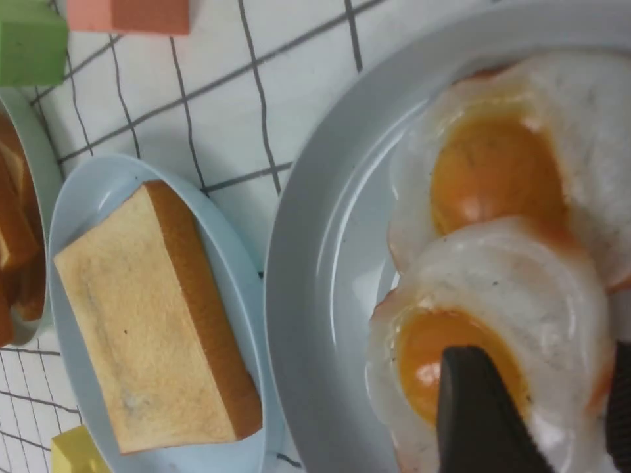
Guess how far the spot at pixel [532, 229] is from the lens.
14.7 cm

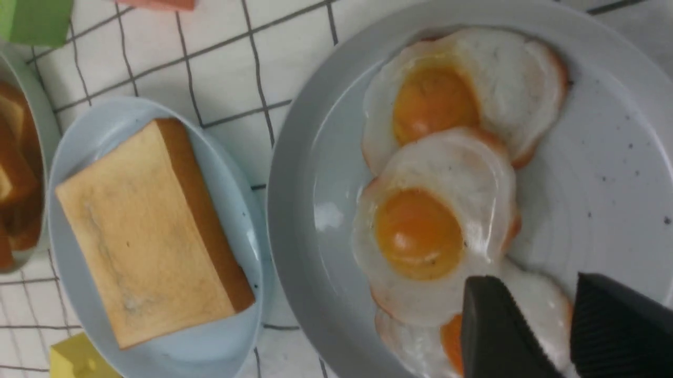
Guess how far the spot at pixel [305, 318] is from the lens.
24.3 cm

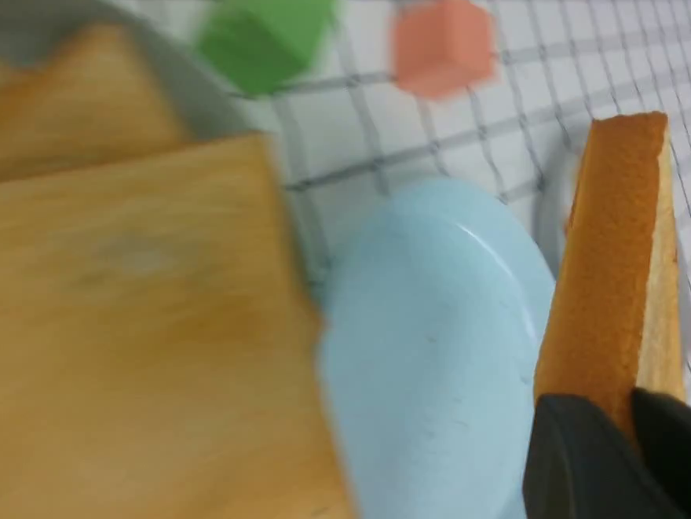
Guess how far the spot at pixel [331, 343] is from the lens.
26.9 cm

